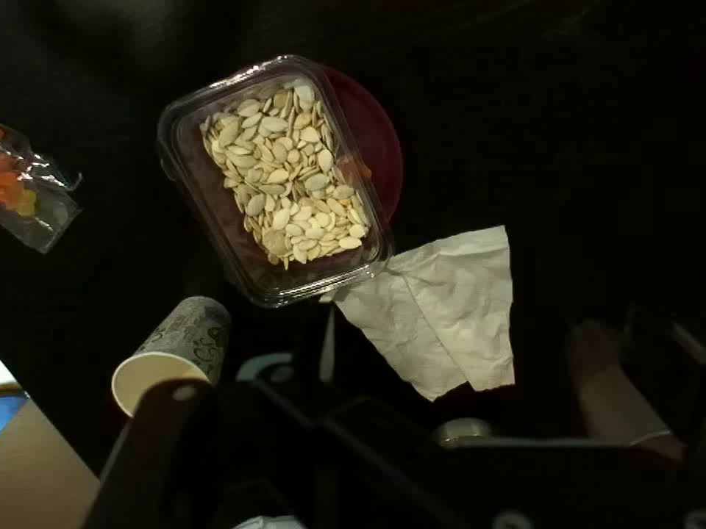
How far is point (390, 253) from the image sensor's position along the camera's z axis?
47.0 centimetres

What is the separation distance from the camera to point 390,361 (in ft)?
1.911

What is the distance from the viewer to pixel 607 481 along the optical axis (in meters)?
0.086

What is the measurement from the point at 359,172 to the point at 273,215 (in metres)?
0.093

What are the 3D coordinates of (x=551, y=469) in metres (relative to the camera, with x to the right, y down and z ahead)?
(0.033, 0.034, 0.089)

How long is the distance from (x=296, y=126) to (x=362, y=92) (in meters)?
0.061

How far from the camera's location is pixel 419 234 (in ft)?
1.665

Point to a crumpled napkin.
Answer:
(448, 309)

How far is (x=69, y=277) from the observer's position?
553mm

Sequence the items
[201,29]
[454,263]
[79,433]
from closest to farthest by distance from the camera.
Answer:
[201,29] → [454,263] → [79,433]

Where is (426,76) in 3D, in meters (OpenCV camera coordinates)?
(0.061, -0.155, 0.441)

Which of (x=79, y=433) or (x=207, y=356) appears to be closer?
(x=207, y=356)

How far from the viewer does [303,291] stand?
1.640ft

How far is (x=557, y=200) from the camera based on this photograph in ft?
1.586

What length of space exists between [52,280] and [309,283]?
26.8cm

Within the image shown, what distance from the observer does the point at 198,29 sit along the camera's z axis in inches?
17.13

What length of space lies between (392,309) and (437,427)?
17.1cm

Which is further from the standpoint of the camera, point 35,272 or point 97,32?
point 35,272
